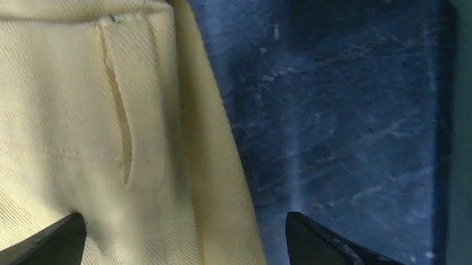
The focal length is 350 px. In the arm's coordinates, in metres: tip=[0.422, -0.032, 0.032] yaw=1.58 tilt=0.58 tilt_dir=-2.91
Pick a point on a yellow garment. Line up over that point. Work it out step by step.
Yellow garment: pixel (29, 123)
Where the gripper would land: (183, 220)
Gap right in the picture ≈ -0.059 m
Gap up in the picture ≈ 0.043 m
Picture right, in the arm's axes = (cos(yaw), sin(yaw)) = (cos(1.58), sin(1.58)) = (-0.009, 1.000)
Picture up, in the arm's axes = (-sin(yaw), cos(yaw)) = (-1.000, -0.009)
Move = gap right × picture right + gap up × picture up = -0.059 × (-0.009, 1.000) + 0.043 × (-1.000, -0.009) = (-0.042, -0.059) m
Goal = tip + move = (0.422, -0.032) + (-0.042, -0.059) = (0.380, -0.091) m
Distance to move = √((-0.042)² + (-0.059)²) = 0.072 m
Lined up already (within 0.02 m)? 0.072 ≥ 0.02, so no
